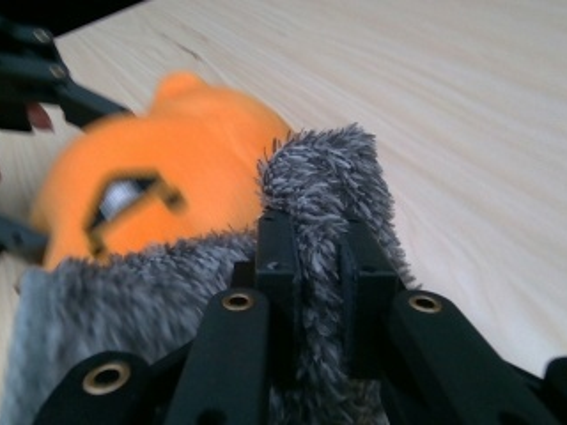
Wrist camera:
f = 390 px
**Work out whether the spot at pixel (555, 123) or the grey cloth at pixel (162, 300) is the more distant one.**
The spot at pixel (555, 123) is more distant.

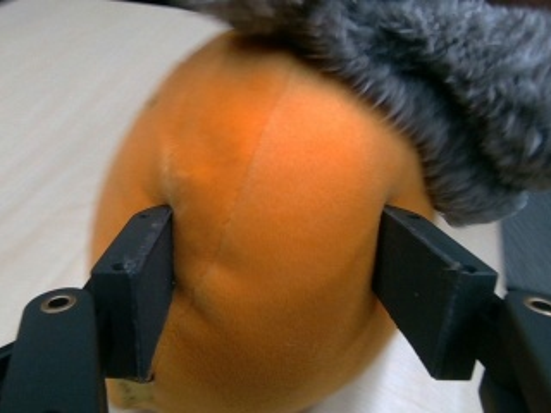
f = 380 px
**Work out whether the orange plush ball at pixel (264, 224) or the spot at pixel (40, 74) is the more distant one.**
The spot at pixel (40, 74) is more distant.

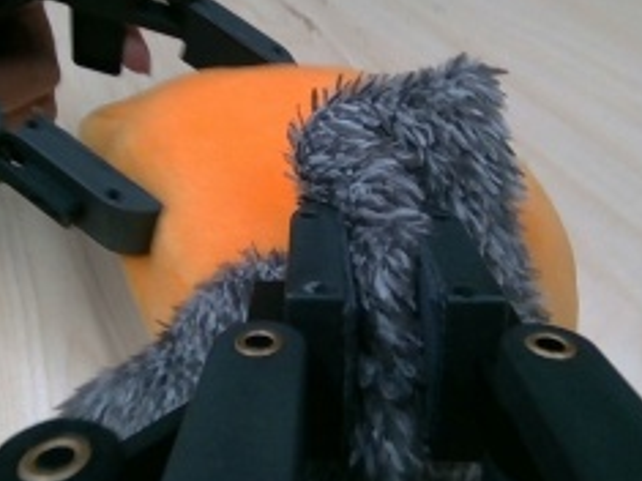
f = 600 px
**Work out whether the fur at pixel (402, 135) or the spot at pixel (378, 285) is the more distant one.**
The fur at pixel (402, 135) is more distant.

